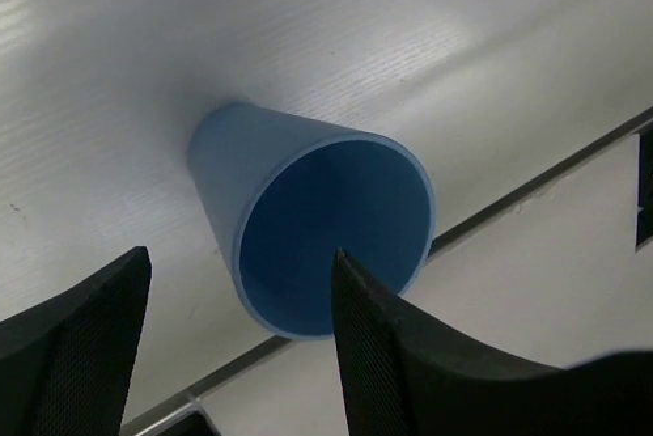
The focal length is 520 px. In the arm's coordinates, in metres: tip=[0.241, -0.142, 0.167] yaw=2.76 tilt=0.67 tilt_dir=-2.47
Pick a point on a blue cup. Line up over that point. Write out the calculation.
Blue cup: pixel (293, 190)
Spot straight below the gripper: (148, 148)
Gap right in the picture ≈ 0.077 m
Gap up in the picture ≈ -0.025 m
Picture right, in the arm's axes = (cos(yaw), sin(yaw)) = (cos(2.76), sin(2.76)) = (-0.928, 0.372)
Picture up, in the arm's axes = (-sin(yaw), cos(yaw)) = (-0.372, -0.928)
Move = gap right × picture right + gap up × picture up = 0.077 × (-0.928, 0.372) + (-0.025) × (-0.372, -0.928) = (-0.062, 0.052) m
Goal = tip + move = (0.241, -0.142) + (-0.062, 0.052) = (0.179, -0.090) m
Distance to move = √((-0.062)² + 0.052²) = 0.081 m
Already lined up (within 0.02 m)? 0.081 ≥ 0.02, so no
